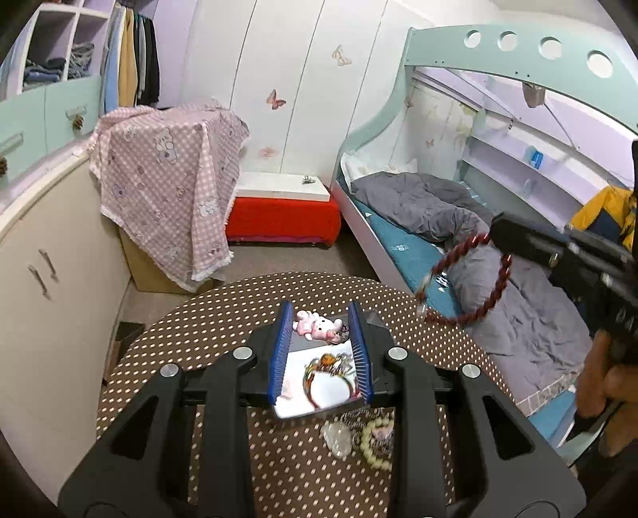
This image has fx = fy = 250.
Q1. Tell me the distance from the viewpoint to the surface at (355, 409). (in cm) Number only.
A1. 23.0

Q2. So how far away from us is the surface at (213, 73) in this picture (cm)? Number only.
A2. 107.8

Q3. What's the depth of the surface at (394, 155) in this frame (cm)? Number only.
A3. 170.2

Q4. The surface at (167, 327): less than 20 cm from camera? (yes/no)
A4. no

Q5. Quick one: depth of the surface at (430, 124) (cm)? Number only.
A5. 159.9

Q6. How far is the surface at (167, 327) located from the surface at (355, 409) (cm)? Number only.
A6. 24.8

